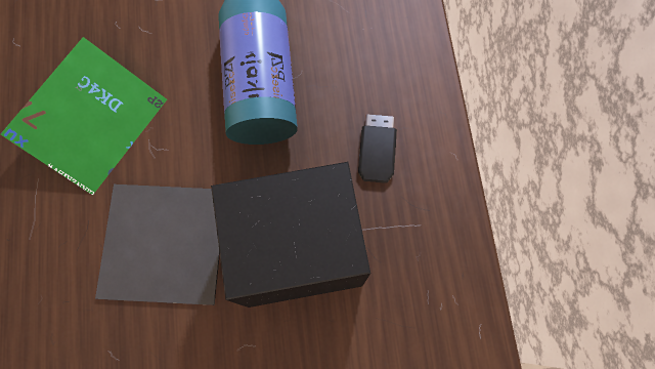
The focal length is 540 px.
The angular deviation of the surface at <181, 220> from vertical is 90°.
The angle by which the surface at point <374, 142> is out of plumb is 90°.
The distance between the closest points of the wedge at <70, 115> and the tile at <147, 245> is 0.9 centimetres.
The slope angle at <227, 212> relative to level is 0°.
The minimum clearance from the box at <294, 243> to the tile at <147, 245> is 0.9 centimetres.
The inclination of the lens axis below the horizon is 75°.
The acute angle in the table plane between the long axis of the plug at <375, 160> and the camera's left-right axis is 85°.
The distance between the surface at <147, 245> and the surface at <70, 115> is 11.0 centimetres.
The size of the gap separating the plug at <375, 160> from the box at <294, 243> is 1.8 centimetres.
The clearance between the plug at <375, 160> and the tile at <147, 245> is 9.7 centimetres.
